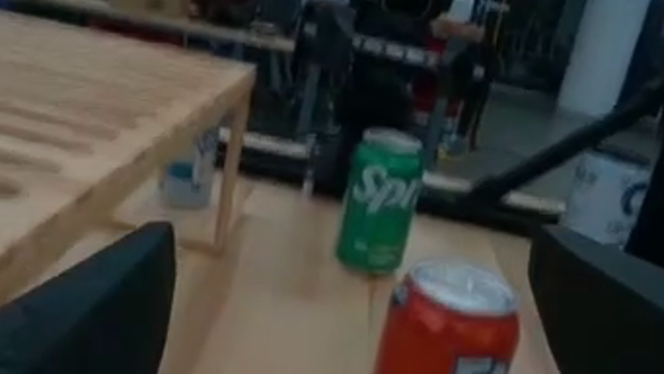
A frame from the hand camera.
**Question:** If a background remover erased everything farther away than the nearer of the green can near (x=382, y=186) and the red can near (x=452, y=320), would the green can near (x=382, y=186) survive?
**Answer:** No.

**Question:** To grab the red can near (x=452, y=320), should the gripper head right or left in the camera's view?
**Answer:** Right.

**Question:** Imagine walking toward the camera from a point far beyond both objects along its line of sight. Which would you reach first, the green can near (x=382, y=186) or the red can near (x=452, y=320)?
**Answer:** The green can.

